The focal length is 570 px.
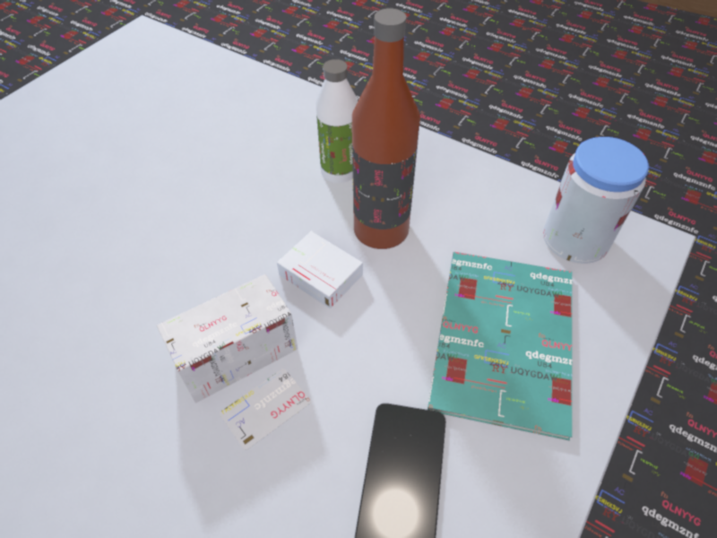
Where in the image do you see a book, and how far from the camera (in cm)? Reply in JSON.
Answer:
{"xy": [506, 346], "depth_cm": 65.5}

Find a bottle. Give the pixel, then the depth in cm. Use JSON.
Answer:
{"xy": [384, 142], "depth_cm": 61.1}

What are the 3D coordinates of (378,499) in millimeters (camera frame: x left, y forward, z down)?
(-20, 554, 225)

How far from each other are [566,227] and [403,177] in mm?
214

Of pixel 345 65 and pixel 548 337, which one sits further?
pixel 345 65

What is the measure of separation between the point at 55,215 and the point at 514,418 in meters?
0.66

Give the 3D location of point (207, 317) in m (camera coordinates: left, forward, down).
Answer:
(0.159, 0.601, 0.052)

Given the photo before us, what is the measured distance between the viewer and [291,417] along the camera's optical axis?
2.016ft

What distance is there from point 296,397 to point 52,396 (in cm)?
27.0

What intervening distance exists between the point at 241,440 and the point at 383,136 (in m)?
0.35

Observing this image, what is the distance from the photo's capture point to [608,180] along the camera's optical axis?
2.060 ft

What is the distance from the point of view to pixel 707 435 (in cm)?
137.3

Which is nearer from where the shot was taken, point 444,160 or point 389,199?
point 389,199

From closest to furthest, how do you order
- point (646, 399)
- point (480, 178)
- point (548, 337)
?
point (548, 337)
point (480, 178)
point (646, 399)

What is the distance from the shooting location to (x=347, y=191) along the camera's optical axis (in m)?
0.82

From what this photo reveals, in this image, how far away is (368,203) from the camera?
0.69m

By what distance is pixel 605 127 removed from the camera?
2.07 m

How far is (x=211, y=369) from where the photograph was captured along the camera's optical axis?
0.59 m

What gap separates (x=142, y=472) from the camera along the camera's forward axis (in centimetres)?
57.9

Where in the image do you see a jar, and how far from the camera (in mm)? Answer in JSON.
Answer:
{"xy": [594, 199], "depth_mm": 647}
